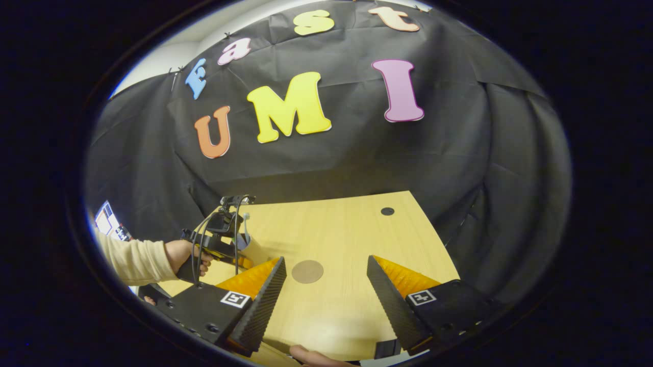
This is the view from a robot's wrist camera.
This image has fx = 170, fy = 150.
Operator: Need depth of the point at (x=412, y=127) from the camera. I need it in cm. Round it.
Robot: 54 cm
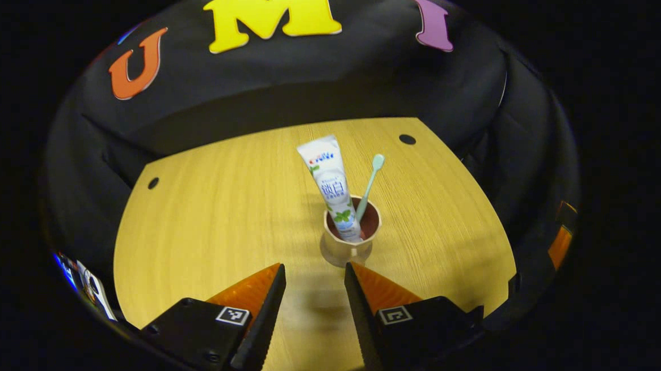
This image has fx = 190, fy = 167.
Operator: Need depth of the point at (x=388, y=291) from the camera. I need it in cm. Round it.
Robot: 9 cm
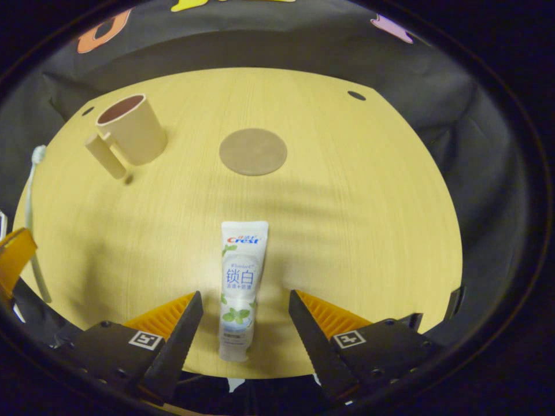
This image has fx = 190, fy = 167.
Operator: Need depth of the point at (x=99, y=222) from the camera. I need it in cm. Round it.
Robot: 17 cm
